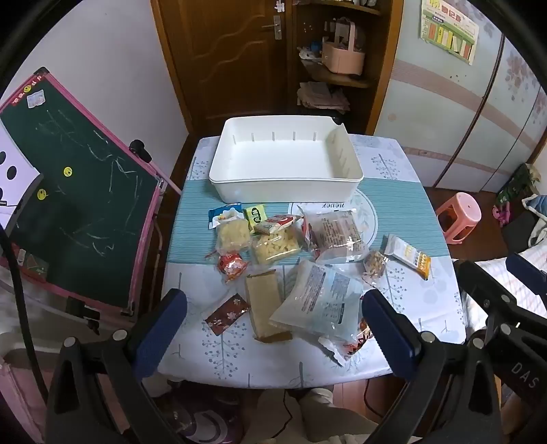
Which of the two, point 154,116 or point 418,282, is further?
point 154,116

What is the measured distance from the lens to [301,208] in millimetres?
454

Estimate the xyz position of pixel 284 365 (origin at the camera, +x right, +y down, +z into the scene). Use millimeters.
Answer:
(22, 226, 304)

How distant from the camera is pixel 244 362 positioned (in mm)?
309

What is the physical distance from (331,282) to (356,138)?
48.0 cm

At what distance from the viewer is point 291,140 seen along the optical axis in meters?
0.563

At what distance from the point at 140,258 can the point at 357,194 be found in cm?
64.5

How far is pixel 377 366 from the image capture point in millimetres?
286

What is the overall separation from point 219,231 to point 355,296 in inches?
10.71

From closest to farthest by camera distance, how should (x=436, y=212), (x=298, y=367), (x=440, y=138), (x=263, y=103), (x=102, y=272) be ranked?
(x=298, y=367) → (x=102, y=272) → (x=440, y=138) → (x=436, y=212) → (x=263, y=103)

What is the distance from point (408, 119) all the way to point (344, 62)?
45.3 centimetres

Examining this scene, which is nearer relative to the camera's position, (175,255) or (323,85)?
(175,255)

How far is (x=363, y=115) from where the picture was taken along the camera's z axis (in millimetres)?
920

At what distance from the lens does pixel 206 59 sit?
3.426 ft

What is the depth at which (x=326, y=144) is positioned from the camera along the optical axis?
0.554 metres

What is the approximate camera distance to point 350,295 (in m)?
0.323

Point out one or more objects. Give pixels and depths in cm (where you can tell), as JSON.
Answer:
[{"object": "pale blue pouch", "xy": [318, 301], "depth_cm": 31.0}, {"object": "nut pack", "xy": [374, 265], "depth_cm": 35.2}, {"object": "tan wafer pack", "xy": [263, 301], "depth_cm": 35.2}, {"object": "pink stool", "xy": [458, 219]}, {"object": "white bin", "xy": [239, 191], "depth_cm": 42.1}, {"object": "small table", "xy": [427, 301], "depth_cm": 33.4}]

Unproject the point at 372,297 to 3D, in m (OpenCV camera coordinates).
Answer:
(0.051, 0.033, 0.095)
